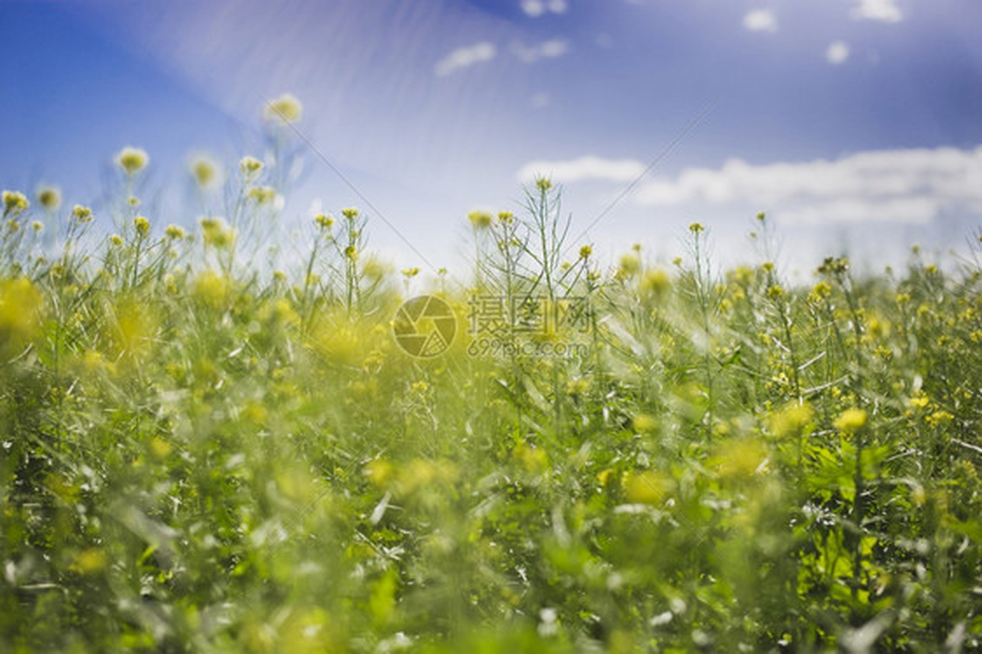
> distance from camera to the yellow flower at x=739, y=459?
roughly 41.0 centimeters
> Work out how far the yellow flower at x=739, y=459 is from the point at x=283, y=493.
roughly 29.8 centimeters
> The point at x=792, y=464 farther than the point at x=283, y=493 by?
roughly 8.6 centimeters
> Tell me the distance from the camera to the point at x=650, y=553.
roughly 40.0 centimeters
